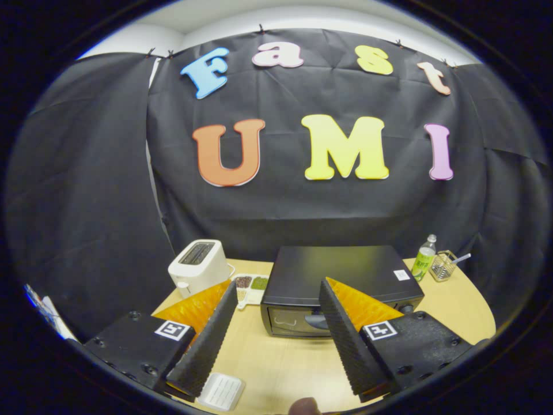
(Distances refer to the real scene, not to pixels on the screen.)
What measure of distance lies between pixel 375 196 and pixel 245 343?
2.552 feet

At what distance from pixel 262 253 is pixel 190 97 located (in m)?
0.967

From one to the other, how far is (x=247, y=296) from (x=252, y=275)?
10.2cm

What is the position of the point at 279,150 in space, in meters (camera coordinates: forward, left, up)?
(0.732, -0.010, 0.268)

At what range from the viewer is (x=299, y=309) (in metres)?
0.275

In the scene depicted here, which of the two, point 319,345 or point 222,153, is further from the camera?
point 222,153

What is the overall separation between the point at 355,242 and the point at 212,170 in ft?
2.428

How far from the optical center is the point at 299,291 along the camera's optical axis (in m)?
0.306

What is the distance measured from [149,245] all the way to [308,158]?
0.870 m

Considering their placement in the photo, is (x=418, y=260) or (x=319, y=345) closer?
(x=319, y=345)

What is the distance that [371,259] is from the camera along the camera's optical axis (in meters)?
0.384

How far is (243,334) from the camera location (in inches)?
14.15

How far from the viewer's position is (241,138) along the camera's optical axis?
2.418ft

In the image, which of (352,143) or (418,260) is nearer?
(418,260)

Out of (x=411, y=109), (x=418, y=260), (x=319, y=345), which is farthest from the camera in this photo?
(x=411, y=109)

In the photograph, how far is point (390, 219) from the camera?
2.402ft

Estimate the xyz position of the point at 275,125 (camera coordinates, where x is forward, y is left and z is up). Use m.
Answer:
(0.712, 0.008, 0.394)

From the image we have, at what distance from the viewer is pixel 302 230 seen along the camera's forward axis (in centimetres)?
78.8

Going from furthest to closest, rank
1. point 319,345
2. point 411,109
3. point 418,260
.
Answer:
point 411,109, point 418,260, point 319,345

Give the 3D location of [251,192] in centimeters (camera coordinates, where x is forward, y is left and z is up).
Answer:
(78.0, 10.6, 7.1)

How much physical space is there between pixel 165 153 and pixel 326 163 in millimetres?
755

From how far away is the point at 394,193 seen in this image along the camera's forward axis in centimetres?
70.2

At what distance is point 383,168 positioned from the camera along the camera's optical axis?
695mm
